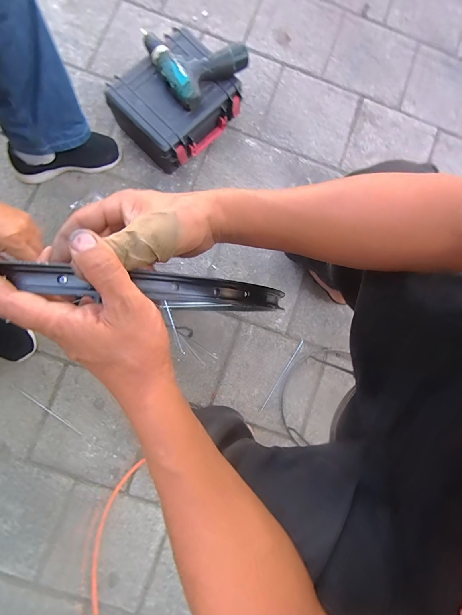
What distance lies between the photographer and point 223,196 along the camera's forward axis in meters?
0.28

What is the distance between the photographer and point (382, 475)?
377 millimetres

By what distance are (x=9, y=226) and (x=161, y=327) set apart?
0.30m

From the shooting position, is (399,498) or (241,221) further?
(399,498)

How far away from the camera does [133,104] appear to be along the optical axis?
71.5 cm

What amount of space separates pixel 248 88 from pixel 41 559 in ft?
4.11

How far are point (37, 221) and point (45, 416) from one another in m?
0.49

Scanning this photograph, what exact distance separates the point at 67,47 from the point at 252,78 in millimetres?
528

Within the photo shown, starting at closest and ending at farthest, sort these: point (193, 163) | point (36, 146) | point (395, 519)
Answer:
point (395, 519), point (36, 146), point (193, 163)

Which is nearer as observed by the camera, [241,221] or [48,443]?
[241,221]

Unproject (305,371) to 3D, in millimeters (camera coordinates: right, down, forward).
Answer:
(190, 162, 788)

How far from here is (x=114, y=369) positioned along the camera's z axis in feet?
0.76

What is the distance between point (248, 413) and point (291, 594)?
0.54 meters

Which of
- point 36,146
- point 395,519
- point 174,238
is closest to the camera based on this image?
point 174,238

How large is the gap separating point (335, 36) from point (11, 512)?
1498 mm

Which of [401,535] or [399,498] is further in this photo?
[399,498]

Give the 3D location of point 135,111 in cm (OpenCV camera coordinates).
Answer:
(-21.9, -45.2, 71.4)

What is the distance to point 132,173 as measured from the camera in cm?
81.7

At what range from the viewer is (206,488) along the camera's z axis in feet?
0.76

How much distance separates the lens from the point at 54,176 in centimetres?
80.3

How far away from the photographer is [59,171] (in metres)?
0.80

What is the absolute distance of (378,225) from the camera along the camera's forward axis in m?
0.27

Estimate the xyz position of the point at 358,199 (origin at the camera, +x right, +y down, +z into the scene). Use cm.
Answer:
(11.1, -9.4, 26.8)
